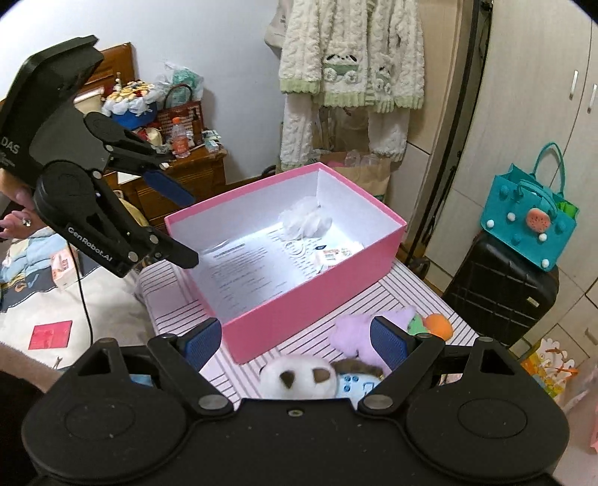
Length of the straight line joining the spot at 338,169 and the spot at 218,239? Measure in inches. They're about 30.2 inches apart.
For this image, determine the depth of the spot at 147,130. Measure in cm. Maybe 98.4 centimetres.
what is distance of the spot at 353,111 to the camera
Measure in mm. That's 1232 millimetres.
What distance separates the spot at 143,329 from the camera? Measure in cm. I'd estimate 64.4 centimetres.
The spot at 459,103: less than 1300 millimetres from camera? yes
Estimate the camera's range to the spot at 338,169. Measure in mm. 1081 millimetres.
